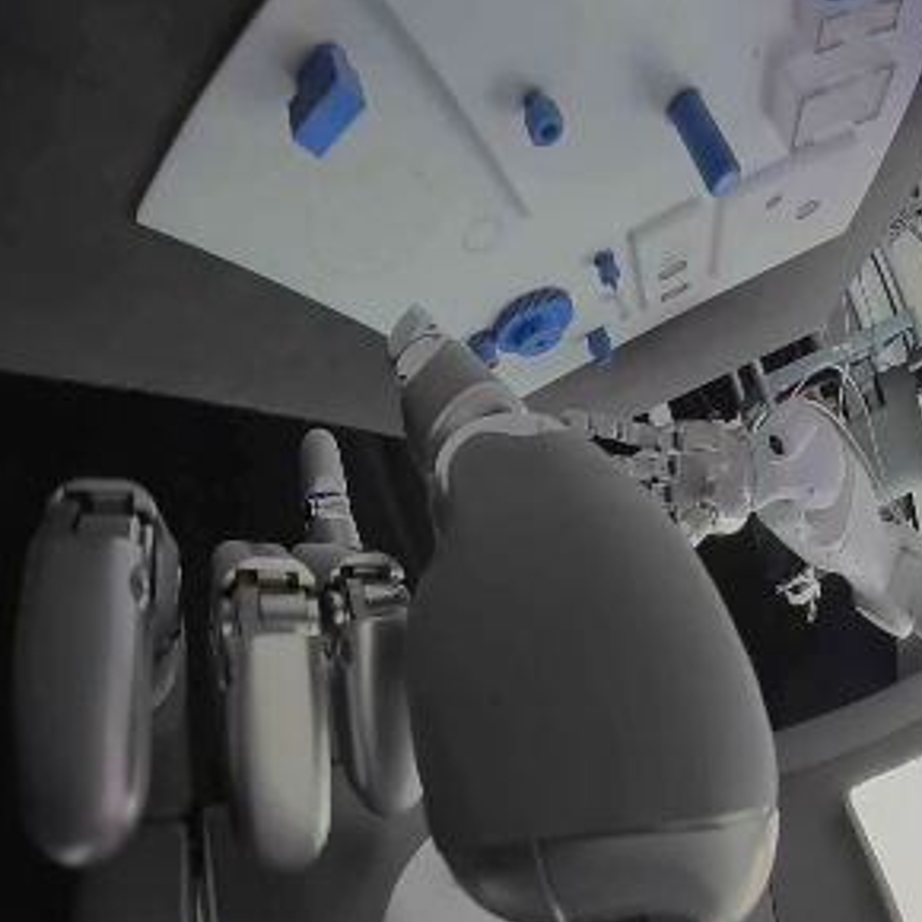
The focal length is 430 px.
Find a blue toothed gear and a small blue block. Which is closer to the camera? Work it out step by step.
Blue toothed gear: at (535, 319), depth ≈ 27.8 cm
Small blue block: at (329, 96), depth ≈ 9.7 cm
Comparison: 9.7 < 27.8
Closer: small blue block
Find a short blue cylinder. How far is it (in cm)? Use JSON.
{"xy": [688, 112], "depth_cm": 12.5}
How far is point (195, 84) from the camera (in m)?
0.102
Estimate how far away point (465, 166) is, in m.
0.164
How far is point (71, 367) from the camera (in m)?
0.187
